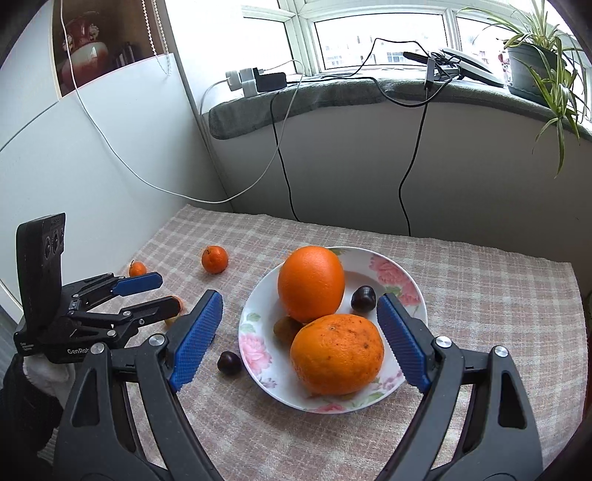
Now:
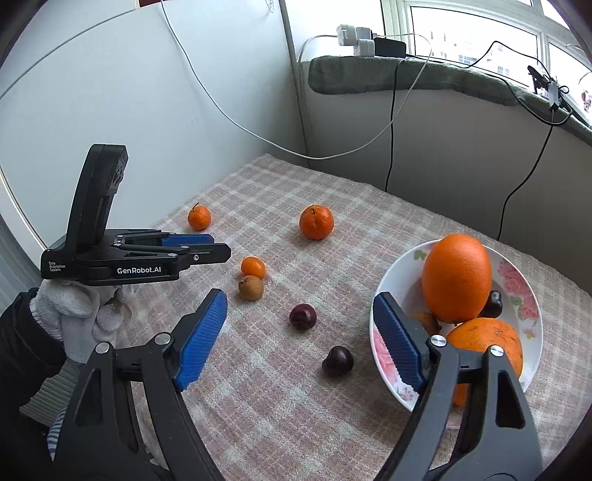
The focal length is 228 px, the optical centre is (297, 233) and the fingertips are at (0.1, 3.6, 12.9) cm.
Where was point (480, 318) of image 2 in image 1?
[328, 315]
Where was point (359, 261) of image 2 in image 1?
[246, 284]
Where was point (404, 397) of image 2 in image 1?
[267, 384]
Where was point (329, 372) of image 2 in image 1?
[224, 371]
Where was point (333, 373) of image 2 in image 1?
[225, 371]
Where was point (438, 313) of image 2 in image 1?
[294, 317]
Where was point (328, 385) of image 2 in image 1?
[226, 382]
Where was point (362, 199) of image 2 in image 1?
[255, 230]
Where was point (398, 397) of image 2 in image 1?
[261, 385]
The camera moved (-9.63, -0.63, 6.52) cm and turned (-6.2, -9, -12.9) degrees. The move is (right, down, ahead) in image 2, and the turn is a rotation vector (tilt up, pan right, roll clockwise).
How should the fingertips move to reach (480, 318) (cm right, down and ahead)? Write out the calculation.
Same point in image 1: (328, 315)
Lens distortion: too large to triangulate
Depth: about 11.9 cm
Right of the camera: about 13.5 cm
Down from the camera: about 6.2 cm
Offset = (right, down, depth) - fingertips = (13.5, 6.2, 11.9) - (0.1, 3.6, 12.9) = (13.4, 2.6, -1.0) cm
Between the fingers? no
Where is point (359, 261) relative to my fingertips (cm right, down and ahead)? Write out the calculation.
Same point in image 1: (246, 284)
Lens distortion: small
With the camera's turn undone = (246, 284) rotated by (6.2, 9, 12.9) degrees = (276, 250)
Disparity in x = 276 - 359 = -83 px
Pixels from centre = 276 - 297 = -21 px
Depth = (focal length * move right - pixels from centre * move ahead) / disparity = (228 * (-9.63) - (-21) * 6.52) / (-83) = (-2195.64 - (-136.92)) / (-83) = -2058.72 / (-83) = 24.8 cm
Right of the camera = (x - centre x) * depth / focal length = (359 - 297) * 24.8 / 228 = 6.7 cm
Down from the camera = (y - centre y) * depth / focal length = (261 - 233) * 24.8 / 228 = 3.0 cm
Offset = (right, down, depth) - fingertips = (6.7, 3.0, 24.8) - (0.1, 3.6, 12.9) = (6.6, -0.6, 11.9) cm
Between the fingers? no
